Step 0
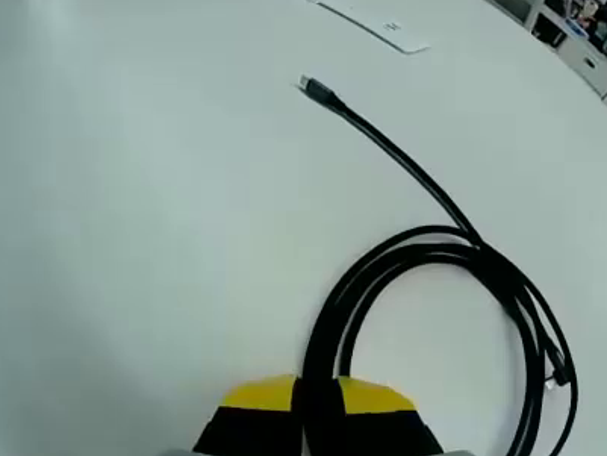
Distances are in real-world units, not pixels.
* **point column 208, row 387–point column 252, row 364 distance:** 2.1 cm
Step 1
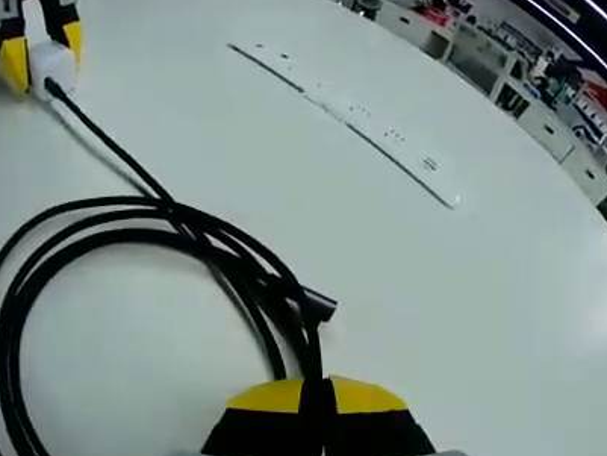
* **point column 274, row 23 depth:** 42.8 cm
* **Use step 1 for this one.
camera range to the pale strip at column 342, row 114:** 28.5 cm
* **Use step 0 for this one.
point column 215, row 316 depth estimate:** 12.9 cm
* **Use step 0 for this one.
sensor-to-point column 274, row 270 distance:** 14.3 cm
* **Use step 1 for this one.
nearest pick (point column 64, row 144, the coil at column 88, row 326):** the coil at column 88, row 326
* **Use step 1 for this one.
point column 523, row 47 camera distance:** 443.3 cm
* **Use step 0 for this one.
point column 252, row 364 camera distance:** 12.2 cm
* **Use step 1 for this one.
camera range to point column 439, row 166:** 29.2 cm
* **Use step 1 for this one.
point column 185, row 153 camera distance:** 18.6 cm
